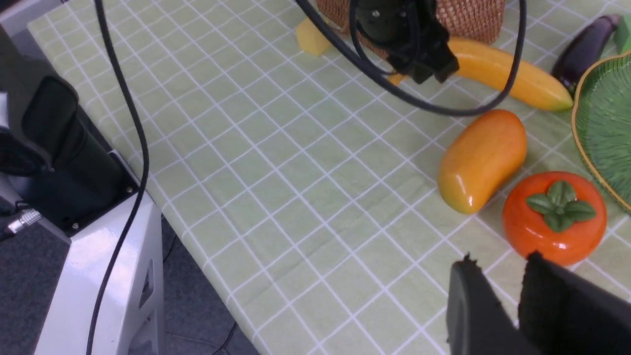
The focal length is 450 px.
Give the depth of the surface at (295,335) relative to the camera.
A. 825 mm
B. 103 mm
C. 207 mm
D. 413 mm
D.

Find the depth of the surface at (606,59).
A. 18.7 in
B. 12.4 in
A.

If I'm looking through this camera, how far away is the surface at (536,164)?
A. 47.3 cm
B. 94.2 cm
A.

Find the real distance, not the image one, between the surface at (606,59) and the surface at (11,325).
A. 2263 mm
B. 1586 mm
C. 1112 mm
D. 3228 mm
B.

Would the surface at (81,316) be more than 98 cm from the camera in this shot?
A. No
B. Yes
A.

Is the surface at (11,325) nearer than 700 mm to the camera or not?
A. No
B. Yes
A.

